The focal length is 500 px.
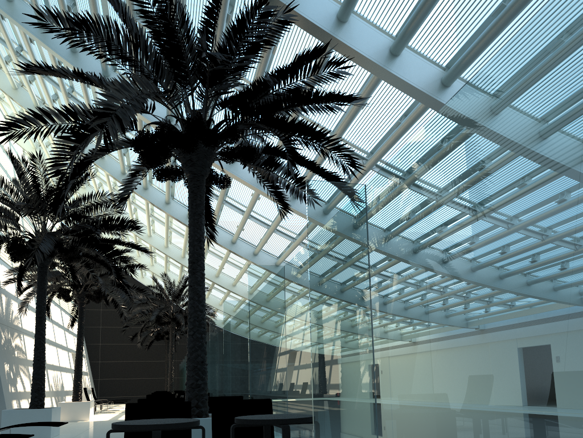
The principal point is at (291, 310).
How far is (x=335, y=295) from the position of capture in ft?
12.7

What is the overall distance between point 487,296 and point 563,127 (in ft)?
2.76

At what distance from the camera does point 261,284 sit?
668cm

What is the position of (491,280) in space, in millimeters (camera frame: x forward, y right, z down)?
(2496, 1004, -157)

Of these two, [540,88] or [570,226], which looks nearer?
[570,226]

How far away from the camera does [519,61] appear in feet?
7.60

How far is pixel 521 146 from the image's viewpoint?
7.54 ft

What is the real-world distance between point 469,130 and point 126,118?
162 inches

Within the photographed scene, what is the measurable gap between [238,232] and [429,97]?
10.9 metres

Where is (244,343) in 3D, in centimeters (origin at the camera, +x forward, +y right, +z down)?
(938, -89, 61)

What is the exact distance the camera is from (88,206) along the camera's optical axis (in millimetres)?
12393

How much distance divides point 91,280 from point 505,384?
15.5 metres

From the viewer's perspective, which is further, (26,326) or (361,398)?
(26,326)

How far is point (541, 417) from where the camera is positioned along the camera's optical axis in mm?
2155

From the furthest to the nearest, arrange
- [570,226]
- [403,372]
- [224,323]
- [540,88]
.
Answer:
[224,323], [403,372], [540,88], [570,226]

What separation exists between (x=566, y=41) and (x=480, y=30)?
6.18 metres

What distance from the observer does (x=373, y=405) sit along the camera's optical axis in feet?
12.5

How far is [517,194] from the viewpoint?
7.60 ft

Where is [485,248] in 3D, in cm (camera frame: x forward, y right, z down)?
(254, 99, -32)

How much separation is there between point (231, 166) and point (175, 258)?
12225 millimetres

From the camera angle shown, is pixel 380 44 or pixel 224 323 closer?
pixel 380 44

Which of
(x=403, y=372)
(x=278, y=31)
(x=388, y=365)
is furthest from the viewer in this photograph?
(x=278, y=31)

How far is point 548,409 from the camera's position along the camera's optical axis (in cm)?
211
